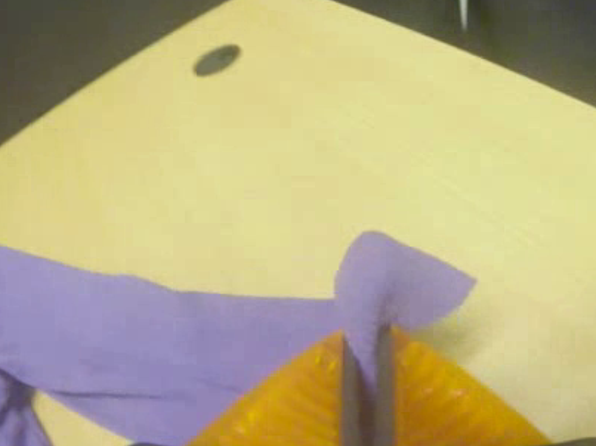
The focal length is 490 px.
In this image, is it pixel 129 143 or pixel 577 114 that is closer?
pixel 577 114

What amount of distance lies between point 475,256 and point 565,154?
9.8cm

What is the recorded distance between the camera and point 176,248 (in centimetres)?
32.3

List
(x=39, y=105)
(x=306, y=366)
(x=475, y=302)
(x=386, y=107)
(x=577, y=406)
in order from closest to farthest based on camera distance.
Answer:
(x=306, y=366) < (x=577, y=406) < (x=475, y=302) < (x=386, y=107) < (x=39, y=105)

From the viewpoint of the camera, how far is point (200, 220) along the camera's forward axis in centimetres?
33.2

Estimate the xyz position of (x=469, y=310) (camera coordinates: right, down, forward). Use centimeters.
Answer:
(8.5, 5.4, 22.9)

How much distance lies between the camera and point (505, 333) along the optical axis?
0.704 feet

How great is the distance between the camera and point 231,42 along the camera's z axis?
1.578 ft

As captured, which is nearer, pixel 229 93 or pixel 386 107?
pixel 386 107

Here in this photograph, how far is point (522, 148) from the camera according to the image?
0.274 meters

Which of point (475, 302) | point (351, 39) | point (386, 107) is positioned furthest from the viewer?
point (351, 39)

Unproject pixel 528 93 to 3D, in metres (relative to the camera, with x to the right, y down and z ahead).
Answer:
(0.164, -0.100, 0.297)

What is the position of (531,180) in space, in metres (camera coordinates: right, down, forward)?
(0.139, -0.024, 0.258)

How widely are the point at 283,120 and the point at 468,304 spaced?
8.77 inches

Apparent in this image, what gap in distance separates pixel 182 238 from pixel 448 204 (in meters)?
0.180

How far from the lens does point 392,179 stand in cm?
29.8

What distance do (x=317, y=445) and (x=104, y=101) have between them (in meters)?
0.501

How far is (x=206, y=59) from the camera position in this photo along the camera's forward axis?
47.4 centimetres

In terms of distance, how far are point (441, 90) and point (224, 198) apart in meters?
0.185

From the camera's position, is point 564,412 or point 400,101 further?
point 400,101

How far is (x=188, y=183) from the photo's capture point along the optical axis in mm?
360

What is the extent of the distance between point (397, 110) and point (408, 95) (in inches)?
0.74

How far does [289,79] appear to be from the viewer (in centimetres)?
40.2
